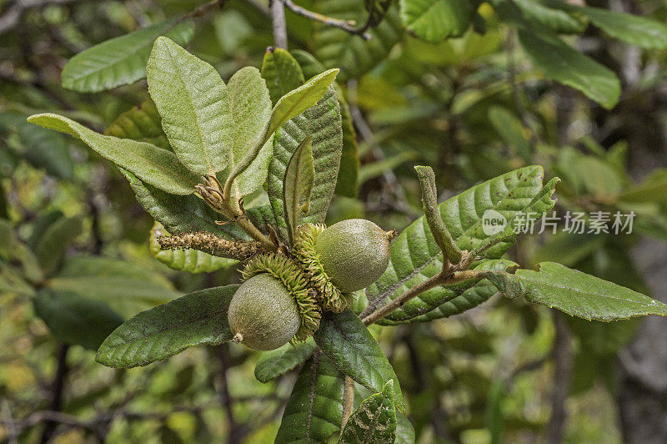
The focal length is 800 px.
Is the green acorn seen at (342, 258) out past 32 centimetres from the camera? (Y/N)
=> N.
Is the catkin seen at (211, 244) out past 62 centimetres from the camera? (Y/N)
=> N.
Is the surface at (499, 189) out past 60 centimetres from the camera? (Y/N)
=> N.
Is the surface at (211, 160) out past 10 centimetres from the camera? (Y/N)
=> Y.
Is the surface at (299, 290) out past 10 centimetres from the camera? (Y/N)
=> Y.
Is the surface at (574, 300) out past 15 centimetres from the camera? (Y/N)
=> Y.
